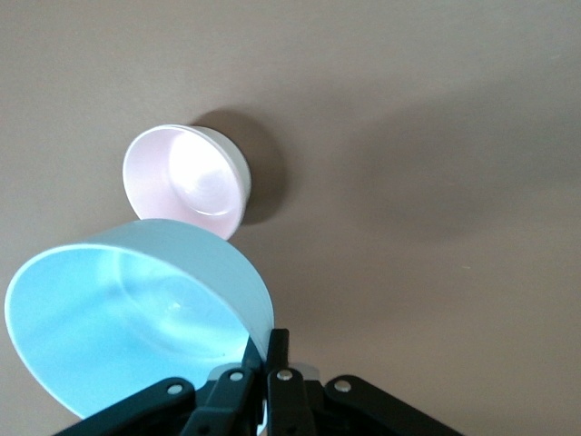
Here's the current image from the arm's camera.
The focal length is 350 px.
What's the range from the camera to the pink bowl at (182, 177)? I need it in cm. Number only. 34.7
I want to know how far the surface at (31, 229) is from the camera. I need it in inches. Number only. 18.7
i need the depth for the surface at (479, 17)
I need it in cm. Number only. 24.5
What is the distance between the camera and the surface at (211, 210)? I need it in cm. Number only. 35.1
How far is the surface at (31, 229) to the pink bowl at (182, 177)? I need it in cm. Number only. 28.5
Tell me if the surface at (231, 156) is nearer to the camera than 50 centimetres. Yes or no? Yes
